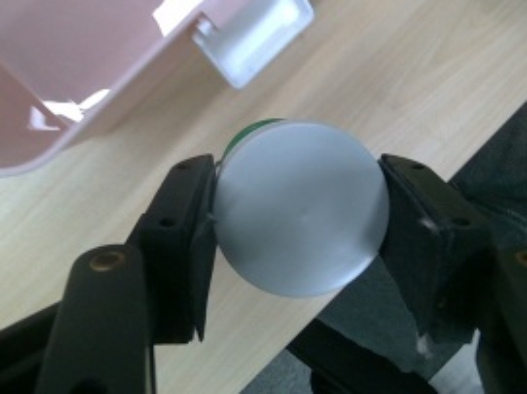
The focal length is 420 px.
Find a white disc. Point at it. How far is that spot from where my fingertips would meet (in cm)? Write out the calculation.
Where the fingertips would meet: at (292, 189), depth ≈ 11.4 cm
White disc: at (300, 198), depth ≈ 8.9 cm
Forward = object depth - fingertip depth = 8.9 - 11.4 = -2.5 cm
Right of the fingertips ≈ 0.0 cm
Down from the fingertips ≈ 0.0 cm
Distance = √(forward² + right² + down²) = √((-2.5)² + 0.0² + 0.0²) = 2.5 cm
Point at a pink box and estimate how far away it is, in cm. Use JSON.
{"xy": [20, 28], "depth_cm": 24.4}
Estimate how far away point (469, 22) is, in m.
0.30
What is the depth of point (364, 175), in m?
0.09
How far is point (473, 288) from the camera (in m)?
0.07
